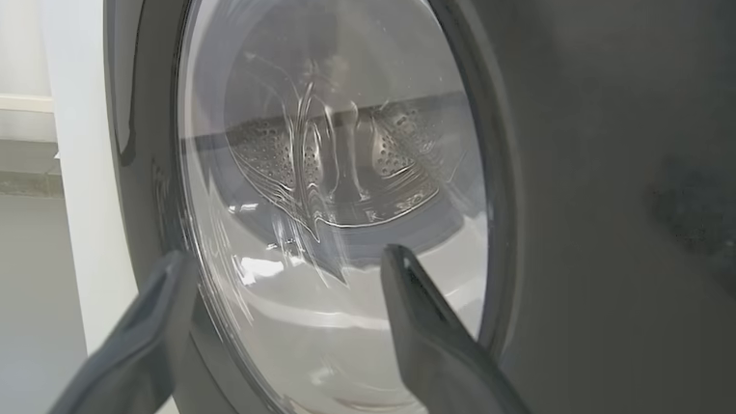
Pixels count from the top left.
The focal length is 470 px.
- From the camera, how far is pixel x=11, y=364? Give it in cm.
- 65.4 cm.
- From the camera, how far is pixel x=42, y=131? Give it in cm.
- 118.8 cm.
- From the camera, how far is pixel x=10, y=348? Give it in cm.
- 67.9 cm.
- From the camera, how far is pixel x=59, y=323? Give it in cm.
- 74.3 cm.
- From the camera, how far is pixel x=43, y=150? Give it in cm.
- 117.1 cm.
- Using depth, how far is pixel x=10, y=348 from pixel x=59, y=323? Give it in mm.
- 80 mm.
